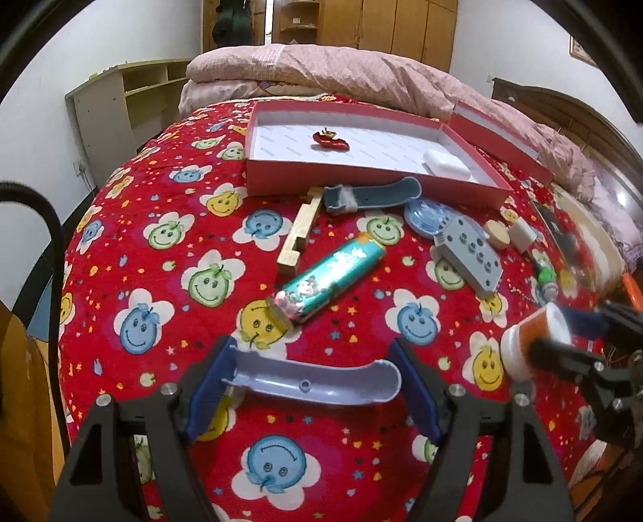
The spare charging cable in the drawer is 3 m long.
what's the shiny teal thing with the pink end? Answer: It's a cylindrical tube or packet with a shiny teal wrapper.
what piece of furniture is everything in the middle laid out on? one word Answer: Bed
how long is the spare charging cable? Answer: The spare charging cable is 3 m long.
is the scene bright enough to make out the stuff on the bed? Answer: Yes, it's well lit and the items are easy to see.
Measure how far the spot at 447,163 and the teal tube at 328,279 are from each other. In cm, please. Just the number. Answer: 20.4
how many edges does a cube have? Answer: A cube has 12 edges.
